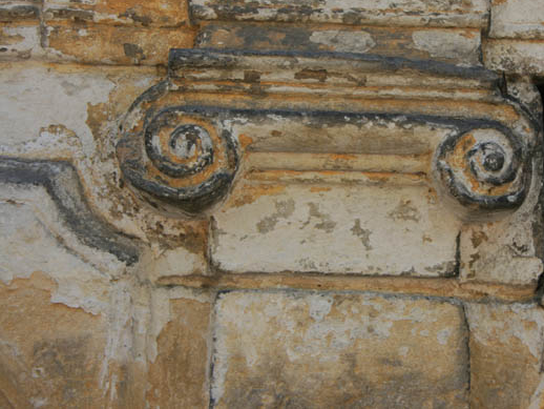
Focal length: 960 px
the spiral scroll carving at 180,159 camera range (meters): 1.4
